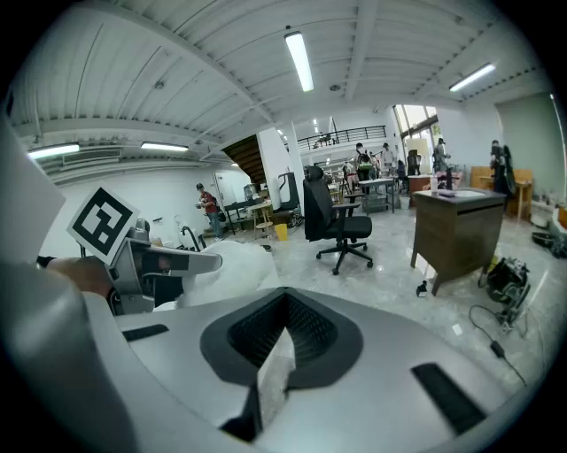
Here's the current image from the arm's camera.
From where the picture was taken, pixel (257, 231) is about 3.42 m away.
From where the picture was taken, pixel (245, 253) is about 0.21 m away.
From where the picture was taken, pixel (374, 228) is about 2.05 m away.
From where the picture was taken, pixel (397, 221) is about 2.05 m away.
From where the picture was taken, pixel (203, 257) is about 0.16 m away.
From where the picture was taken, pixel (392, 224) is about 2.00 m away.
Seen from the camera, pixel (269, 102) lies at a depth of 2.25 m.
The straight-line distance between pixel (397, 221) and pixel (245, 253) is 2.83 m.
